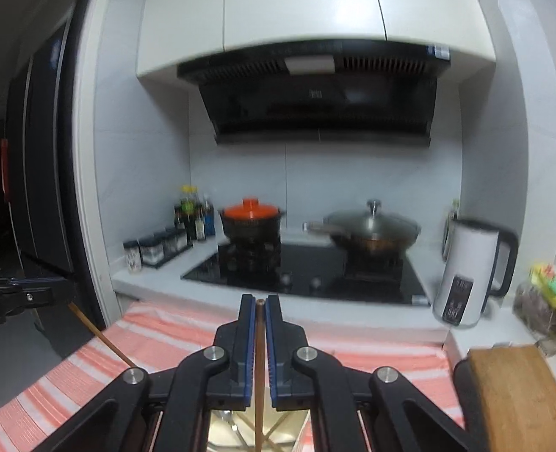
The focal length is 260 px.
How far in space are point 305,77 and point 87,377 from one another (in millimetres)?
1078

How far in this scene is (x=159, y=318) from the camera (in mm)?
632

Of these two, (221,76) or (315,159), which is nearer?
(221,76)

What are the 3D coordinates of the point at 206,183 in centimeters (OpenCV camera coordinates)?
(-34.7, -21.0, 122.5)

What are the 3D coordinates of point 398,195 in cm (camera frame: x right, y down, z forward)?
(51.0, -12.8, 101.1)

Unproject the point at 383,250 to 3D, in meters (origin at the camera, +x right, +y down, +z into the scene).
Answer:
(0.303, 0.067, 0.698)

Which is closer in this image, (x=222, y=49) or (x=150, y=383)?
(x=150, y=383)

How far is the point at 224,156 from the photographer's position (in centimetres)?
117.1

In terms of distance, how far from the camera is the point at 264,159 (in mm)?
1128

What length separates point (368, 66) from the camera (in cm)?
68.2

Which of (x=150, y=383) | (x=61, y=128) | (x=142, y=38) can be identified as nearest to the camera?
(x=150, y=383)

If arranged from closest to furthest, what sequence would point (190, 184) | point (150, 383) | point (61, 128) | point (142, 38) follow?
point (150, 383), point (61, 128), point (142, 38), point (190, 184)

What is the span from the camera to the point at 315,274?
823 millimetres

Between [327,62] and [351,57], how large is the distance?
0.087m

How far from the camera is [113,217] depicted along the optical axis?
0.768m

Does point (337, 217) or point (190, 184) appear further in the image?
point (190, 184)

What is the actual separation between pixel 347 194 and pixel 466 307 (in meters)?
0.697

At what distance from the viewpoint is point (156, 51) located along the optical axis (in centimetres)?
72.6

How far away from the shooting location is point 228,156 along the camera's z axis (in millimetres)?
1167

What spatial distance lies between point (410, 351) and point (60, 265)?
1.235 metres

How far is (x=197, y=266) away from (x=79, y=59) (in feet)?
2.752

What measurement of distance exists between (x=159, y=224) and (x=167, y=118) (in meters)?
0.470

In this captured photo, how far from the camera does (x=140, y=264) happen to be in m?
0.810
